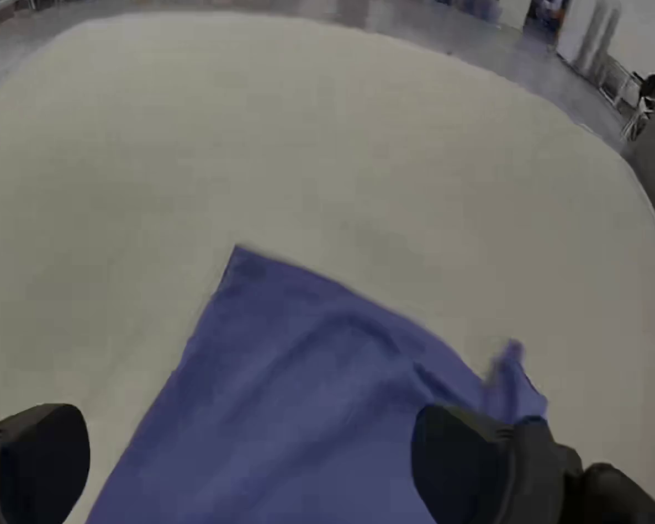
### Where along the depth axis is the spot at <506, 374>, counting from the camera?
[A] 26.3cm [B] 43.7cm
[A] 26.3cm

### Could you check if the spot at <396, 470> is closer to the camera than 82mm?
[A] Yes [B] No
[B] No

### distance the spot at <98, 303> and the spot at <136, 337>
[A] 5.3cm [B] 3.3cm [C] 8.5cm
[A] 5.3cm

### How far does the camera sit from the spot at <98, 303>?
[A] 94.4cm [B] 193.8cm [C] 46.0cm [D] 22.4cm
[D] 22.4cm

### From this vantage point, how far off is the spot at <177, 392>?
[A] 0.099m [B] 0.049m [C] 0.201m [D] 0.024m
[C] 0.201m

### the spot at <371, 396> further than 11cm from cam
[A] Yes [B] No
[A] Yes

